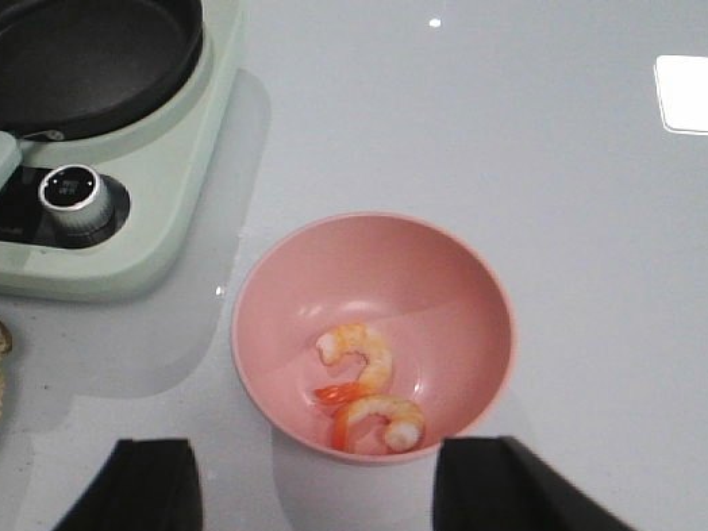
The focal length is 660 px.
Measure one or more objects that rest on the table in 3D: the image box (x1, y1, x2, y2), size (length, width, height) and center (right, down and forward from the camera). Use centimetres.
- pink bowl: [231, 212, 515, 465]; [13.0, 11.8, 6.0]; [0.9, 4.0, 34.4] cm

